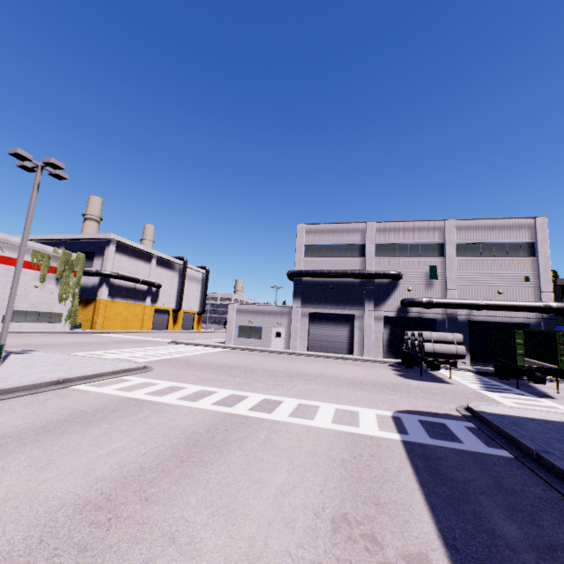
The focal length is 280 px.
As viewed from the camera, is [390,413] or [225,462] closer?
[225,462]

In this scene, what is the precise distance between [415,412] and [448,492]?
5.68m

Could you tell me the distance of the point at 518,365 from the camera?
50.2 ft

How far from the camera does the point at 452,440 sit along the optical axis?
8.00 m

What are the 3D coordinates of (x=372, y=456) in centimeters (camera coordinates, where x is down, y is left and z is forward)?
(409, -212, 662)

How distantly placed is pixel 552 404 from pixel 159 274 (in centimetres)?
5950

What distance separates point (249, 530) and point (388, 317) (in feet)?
94.9

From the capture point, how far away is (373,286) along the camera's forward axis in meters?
30.7

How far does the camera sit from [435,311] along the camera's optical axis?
28922 mm

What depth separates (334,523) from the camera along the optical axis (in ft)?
13.9

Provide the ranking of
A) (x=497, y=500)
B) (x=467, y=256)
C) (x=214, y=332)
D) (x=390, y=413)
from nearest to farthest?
1. (x=497, y=500)
2. (x=390, y=413)
3. (x=467, y=256)
4. (x=214, y=332)

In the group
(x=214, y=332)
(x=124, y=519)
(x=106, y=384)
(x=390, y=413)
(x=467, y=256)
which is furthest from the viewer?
(x=214, y=332)

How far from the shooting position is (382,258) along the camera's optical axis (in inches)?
1227

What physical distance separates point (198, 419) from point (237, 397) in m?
2.92

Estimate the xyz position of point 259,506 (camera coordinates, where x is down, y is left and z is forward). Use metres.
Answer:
(3.59, 0.36, 4.51)

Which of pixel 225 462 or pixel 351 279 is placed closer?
pixel 225 462

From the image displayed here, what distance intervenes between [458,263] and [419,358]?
13111mm

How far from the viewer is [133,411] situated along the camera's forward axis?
855 cm

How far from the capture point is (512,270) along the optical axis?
27.8 metres

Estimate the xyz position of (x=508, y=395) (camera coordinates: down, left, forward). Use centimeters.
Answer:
(615, -1232, 1530)

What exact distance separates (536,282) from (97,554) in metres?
35.9

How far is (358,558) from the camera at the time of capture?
3609 mm

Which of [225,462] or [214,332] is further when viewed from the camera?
[214,332]
